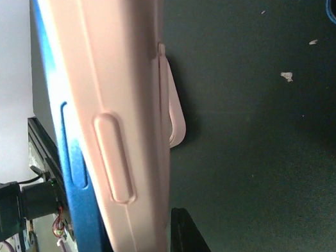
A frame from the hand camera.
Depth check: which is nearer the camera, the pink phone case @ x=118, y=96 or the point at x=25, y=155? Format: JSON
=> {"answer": "pink phone case @ x=118, y=96"}
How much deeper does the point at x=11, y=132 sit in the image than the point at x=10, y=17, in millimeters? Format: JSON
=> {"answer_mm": 95}
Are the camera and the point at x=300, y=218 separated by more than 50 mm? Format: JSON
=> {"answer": true}
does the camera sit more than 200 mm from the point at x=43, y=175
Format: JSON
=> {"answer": true}
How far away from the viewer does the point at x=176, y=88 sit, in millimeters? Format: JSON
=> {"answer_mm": 192}
